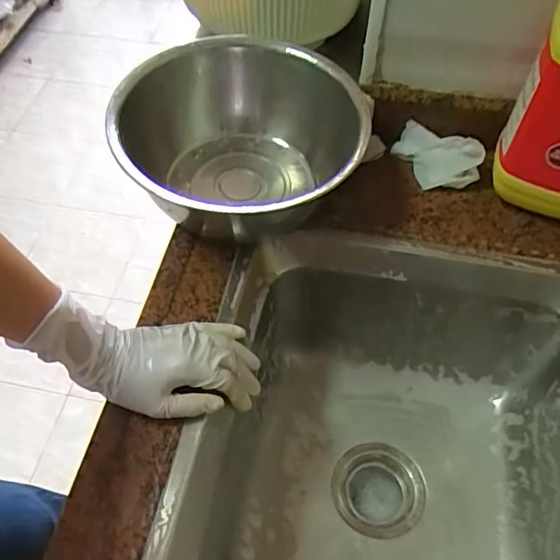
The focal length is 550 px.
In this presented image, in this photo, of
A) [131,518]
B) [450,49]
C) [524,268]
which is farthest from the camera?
[450,49]

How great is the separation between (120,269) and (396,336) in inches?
44.95

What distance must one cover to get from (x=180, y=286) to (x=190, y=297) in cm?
1.9

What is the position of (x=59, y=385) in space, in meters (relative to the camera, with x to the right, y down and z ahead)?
(-0.564, 0.270, 1.367)

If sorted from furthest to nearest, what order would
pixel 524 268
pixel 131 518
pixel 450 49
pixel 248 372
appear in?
pixel 450 49 > pixel 524 268 > pixel 248 372 > pixel 131 518

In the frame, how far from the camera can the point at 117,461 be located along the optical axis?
1.503 feet

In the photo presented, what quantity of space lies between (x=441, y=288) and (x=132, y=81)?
398 millimetres

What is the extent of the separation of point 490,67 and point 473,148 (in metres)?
0.099

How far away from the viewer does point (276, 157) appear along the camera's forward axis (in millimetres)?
656

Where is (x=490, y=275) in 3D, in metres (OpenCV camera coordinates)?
(0.221, -0.004, 0.585)

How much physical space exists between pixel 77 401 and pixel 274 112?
0.996 m

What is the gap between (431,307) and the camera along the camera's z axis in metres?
0.640

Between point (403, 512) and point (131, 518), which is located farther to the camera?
point (403, 512)

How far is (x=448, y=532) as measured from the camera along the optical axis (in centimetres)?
62.4

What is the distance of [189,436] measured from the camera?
0.473m

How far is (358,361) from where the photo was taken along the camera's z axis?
73.2cm

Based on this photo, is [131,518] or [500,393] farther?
[500,393]

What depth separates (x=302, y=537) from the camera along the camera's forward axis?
609 mm

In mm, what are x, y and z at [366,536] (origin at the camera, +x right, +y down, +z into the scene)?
(101, 299, 626)

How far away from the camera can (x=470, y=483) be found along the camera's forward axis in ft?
2.138

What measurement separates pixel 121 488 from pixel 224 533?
0.487ft

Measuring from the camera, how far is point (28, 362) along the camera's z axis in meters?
1.389

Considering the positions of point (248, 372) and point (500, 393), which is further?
point (500, 393)
